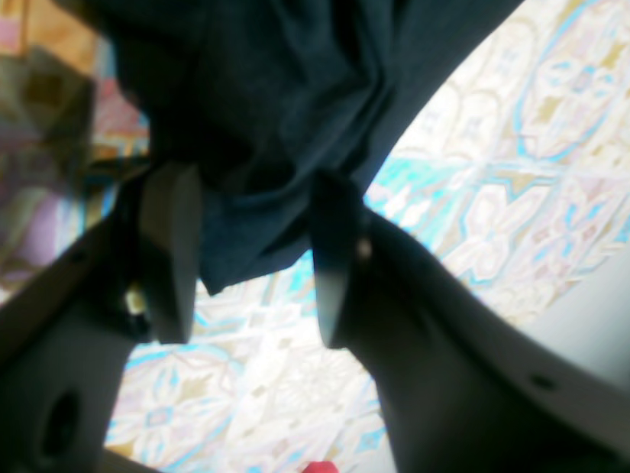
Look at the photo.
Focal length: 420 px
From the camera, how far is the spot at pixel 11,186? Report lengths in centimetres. 10.1
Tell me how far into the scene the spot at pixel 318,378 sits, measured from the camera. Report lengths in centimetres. 24.1
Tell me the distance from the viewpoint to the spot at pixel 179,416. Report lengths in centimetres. 19.2
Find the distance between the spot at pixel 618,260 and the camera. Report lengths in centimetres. 40.7
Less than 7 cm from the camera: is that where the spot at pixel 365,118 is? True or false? False.
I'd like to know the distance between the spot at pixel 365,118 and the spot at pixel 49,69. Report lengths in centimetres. 9.4
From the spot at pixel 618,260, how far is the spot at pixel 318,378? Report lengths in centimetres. 31.1
